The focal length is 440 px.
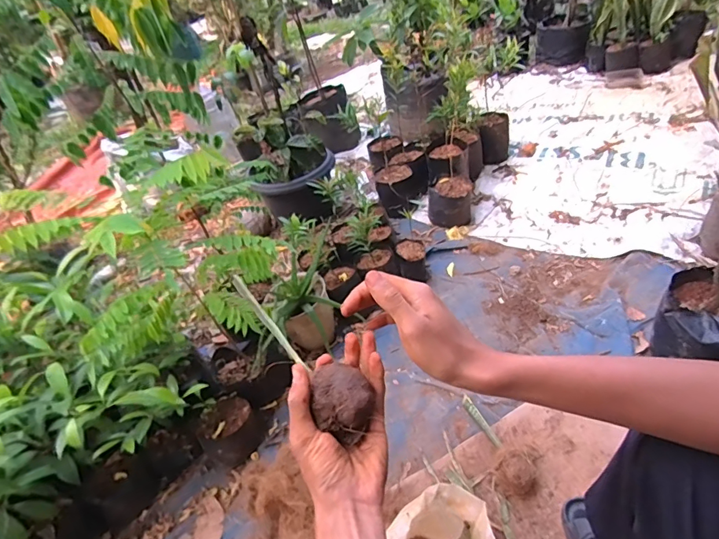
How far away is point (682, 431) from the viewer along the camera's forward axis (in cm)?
31.9

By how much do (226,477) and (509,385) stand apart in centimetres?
92.8

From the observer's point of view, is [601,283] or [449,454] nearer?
[449,454]

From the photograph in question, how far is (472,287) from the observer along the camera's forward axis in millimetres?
1356

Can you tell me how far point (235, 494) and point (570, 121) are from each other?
2.15 metres

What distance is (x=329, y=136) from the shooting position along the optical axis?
229.7 centimetres

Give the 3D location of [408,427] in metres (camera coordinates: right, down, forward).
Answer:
(0.119, 0.376, 1.036)

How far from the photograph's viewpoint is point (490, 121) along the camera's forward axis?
1865 millimetres

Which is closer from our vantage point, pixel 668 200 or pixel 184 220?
pixel 184 220

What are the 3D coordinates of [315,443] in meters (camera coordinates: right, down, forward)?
(-0.035, 0.144, 0.369)

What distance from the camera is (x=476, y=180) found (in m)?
1.82

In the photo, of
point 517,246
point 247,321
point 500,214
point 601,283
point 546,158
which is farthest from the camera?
point 546,158

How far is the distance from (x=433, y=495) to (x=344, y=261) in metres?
0.85

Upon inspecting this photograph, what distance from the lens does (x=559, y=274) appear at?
51.92 inches

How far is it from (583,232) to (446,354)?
1319 mm

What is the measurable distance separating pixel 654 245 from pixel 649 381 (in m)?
1.17

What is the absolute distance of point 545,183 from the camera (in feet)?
5.58

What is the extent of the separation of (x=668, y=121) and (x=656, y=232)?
1075 millimetres

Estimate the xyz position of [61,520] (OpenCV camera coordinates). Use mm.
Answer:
(-629, 537, 1008)

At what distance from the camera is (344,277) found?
131.0 cm

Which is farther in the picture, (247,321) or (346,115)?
(346,115)

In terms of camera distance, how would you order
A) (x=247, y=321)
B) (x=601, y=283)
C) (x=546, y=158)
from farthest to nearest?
1. (x=546, y=158)
2. (x=601, y=283)
3. (x=247, y=321)

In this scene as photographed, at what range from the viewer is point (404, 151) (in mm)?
1804
